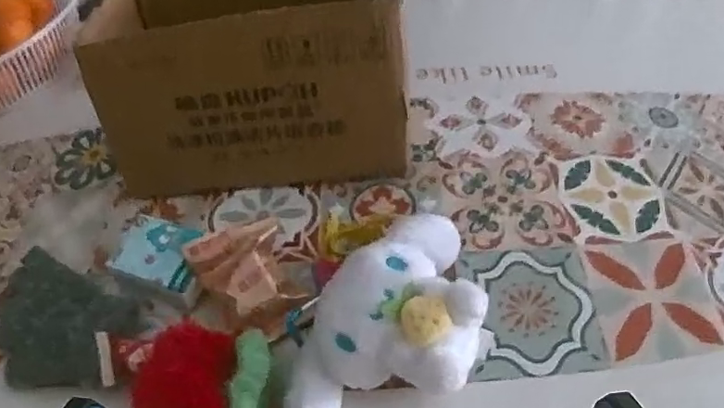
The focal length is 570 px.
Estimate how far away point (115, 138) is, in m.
0.412
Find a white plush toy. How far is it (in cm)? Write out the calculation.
Location: (388, 317)
Edges: (302, 348), (478, 286)
Span in the image = sqrt((478 - 302)^2 + (348 - 286)^2) = 187 px
Real span ≈ 10.2 cm
Depth = focal length * real span / span in the image = 570 * 10.2 / 187 = 31.1 cm
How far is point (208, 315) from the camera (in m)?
0.379
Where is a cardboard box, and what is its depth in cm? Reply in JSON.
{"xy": [244, 66], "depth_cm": 37.0}
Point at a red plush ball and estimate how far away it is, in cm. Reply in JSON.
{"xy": [178, 392], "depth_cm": 28.0}
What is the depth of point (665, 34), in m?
0.586
